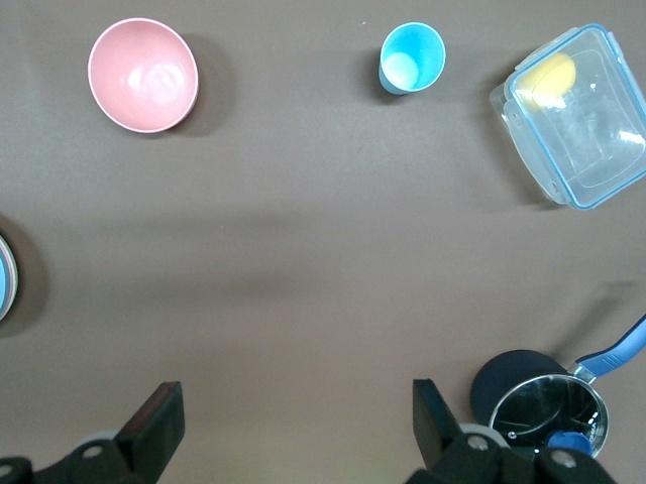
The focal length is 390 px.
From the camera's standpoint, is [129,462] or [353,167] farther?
[353,167]

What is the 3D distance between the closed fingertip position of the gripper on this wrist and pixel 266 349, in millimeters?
464

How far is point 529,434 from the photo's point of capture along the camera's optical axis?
0.600 metres

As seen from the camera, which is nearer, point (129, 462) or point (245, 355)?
point (129, 462)

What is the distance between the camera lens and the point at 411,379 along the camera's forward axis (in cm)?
62.3

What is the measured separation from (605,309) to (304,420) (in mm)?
509

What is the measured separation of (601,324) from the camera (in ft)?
2.004

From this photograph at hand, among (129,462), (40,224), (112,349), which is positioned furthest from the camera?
(112,349)

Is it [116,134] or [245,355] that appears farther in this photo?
[245,355]

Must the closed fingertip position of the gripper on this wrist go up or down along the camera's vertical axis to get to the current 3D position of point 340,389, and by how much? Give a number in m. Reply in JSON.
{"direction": "down", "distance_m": 0.174}

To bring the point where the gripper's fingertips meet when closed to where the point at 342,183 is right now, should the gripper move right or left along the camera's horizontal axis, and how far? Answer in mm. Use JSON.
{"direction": "right", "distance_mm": 35}

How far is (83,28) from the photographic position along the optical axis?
52.0cm

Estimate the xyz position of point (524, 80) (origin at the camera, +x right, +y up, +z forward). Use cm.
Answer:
(25.2, 20.7, 49.0)

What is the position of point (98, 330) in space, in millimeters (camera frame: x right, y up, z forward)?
(-350, -134, 597)

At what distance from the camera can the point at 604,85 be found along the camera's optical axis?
1.641 ft

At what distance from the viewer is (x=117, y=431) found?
62.9 cm

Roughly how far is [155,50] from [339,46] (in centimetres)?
24.4

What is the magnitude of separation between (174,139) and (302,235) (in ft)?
0.742

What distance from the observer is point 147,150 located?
0.551 meters

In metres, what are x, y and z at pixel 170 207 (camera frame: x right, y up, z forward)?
(-0.226, 0.053, 0.565)

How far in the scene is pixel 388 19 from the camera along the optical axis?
0.525 m

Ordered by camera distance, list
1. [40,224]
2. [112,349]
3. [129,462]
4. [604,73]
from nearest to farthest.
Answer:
[129,462] → [604,73] → [40,224] → [112,349]

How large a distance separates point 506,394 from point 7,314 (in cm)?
74.4

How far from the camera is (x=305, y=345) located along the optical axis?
0.608 metres

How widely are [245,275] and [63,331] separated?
0.298 m

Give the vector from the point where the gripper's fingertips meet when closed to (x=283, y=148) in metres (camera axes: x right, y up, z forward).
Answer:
(-0.049, 0.194, 0.390)

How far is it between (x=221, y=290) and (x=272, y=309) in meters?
0.081
